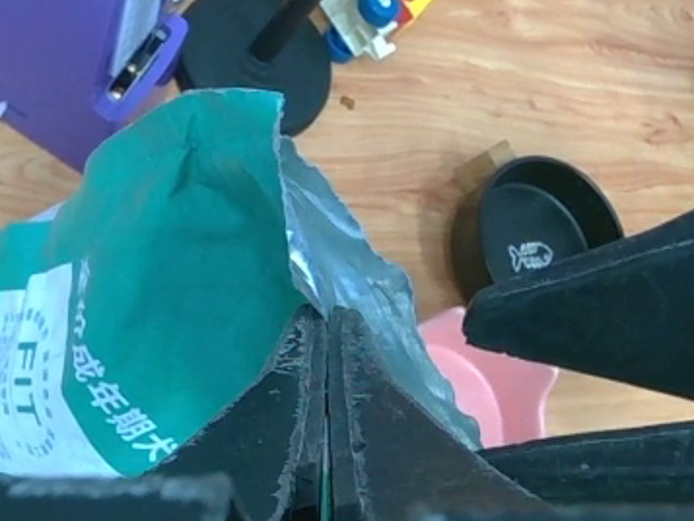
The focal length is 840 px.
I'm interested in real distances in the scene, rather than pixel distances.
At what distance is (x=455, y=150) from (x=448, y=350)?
0.538 feet

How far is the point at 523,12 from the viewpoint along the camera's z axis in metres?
0.69

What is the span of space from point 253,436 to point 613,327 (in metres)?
0.10

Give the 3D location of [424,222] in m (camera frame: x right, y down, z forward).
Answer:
(0.054, -0.027, 0.588)

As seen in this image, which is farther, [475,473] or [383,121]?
[383,121]

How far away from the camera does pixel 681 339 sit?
16.4 cm

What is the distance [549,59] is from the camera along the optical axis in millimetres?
689

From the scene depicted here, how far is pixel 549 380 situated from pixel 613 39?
362mm

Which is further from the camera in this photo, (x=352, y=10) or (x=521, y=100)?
(x=521, y=100)

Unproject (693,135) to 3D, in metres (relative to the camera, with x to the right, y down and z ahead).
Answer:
(0.308, -0.112, 0.747)

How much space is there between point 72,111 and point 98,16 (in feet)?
0.25

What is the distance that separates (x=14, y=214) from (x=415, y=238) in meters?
0.26

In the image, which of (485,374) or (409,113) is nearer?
(485,374)

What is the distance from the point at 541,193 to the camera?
60.7cm

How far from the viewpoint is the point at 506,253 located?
583 millimetres

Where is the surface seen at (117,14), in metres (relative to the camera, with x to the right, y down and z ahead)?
(-0.104, -0.112, 0.376)

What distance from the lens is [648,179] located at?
0.70 meters

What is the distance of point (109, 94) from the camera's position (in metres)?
0.44

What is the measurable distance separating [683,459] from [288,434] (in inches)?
2.50

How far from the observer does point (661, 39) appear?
30.04 inches

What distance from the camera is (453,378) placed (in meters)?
0.53

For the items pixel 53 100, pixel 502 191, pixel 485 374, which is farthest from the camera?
pixel 502 191

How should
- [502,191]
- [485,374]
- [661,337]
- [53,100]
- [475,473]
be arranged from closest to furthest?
[475,473] < [661,337] < [53,100] < [485,374] < [502,191]
